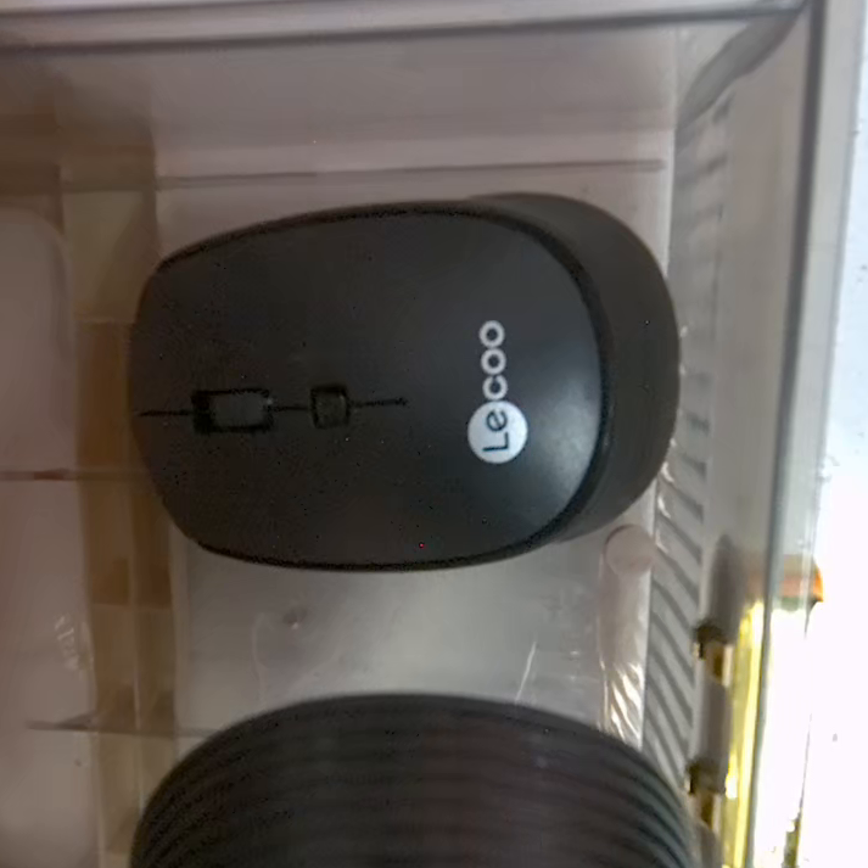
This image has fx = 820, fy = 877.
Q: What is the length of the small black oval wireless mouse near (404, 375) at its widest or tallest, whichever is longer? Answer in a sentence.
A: From one end to the other, the small black oval wireless mouse near (404, 375) is roughly 9.6 cm.
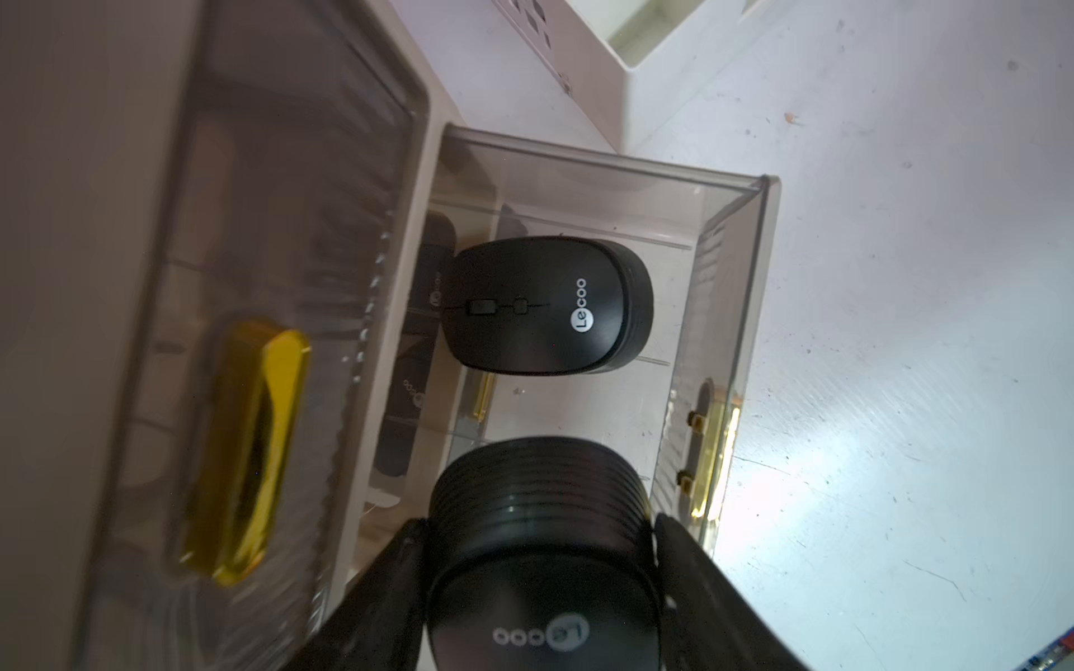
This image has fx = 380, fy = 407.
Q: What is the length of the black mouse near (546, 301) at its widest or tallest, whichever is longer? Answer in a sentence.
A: From one end to the other, the black mouse near (546, 301) is roughly 9.5 cm.
